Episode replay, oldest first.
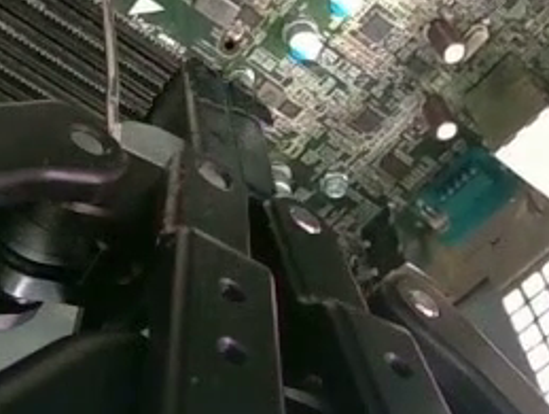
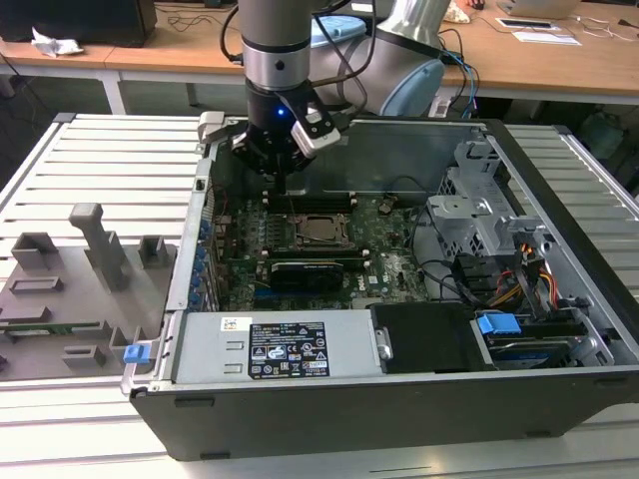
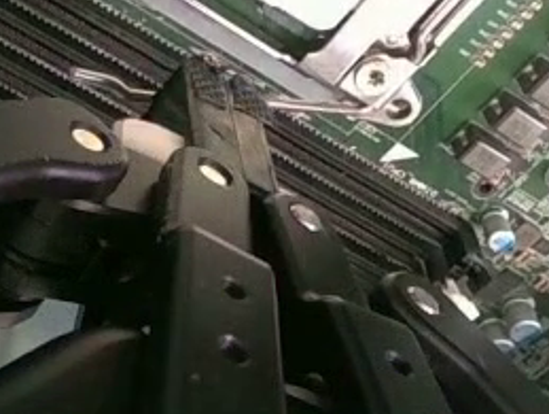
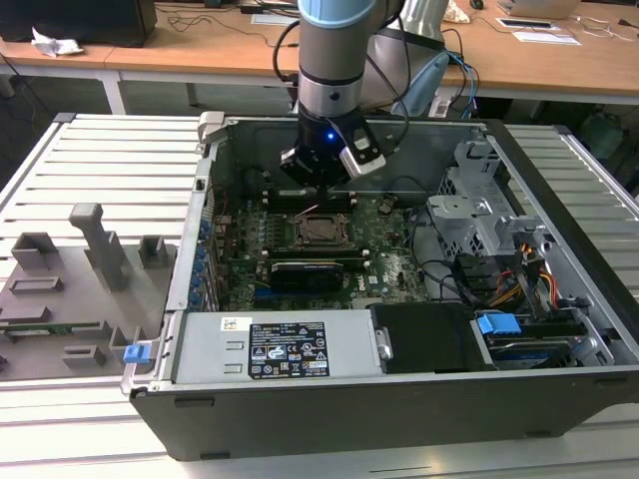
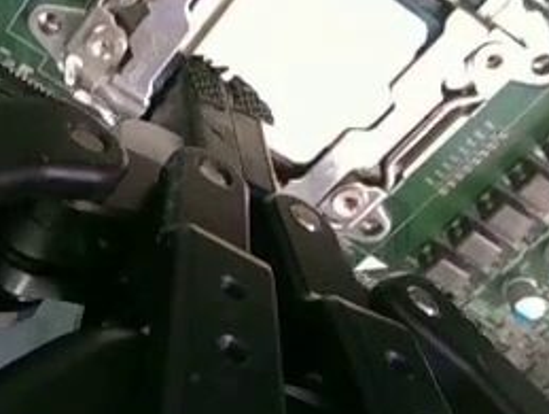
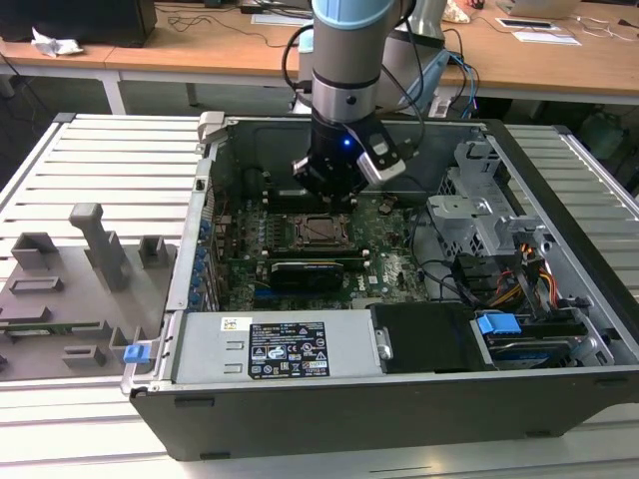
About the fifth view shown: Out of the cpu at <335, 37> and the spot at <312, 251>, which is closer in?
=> The spot at <312, 251>
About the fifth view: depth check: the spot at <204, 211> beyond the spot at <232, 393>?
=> Yes
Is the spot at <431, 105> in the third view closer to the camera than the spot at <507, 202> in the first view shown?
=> Yes
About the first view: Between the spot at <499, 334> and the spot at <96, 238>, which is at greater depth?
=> The spot at <499, 334>
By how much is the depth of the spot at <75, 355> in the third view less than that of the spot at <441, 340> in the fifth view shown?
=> 34 mm
